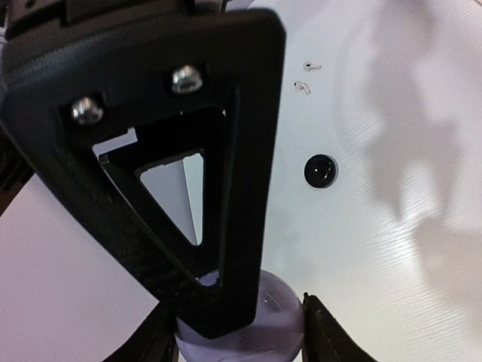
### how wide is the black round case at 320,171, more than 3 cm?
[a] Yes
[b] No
a

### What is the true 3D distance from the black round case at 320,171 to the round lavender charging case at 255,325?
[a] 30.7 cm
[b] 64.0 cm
a

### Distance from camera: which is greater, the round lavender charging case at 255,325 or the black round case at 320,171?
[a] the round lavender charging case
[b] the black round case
b

